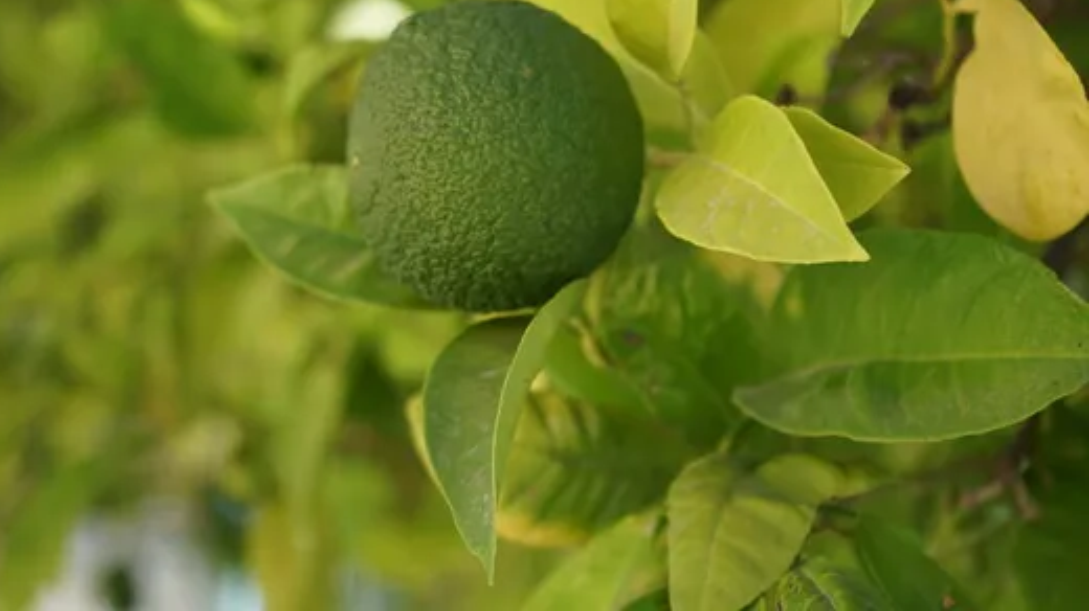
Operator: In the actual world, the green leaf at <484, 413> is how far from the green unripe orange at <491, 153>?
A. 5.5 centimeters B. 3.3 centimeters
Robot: A. 5.5 centimeters
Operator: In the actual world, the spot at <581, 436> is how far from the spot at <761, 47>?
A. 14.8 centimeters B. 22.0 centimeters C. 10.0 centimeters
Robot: A. 14.8 centimeters
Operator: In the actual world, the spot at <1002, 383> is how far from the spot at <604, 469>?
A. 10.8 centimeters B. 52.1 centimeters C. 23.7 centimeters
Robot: A. 10.8 centimeters
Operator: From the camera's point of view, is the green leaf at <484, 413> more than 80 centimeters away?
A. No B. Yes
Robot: A. No
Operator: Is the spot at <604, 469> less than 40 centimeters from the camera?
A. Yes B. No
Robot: B. No
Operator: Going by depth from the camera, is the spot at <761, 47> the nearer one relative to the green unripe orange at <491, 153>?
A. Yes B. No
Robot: B. No
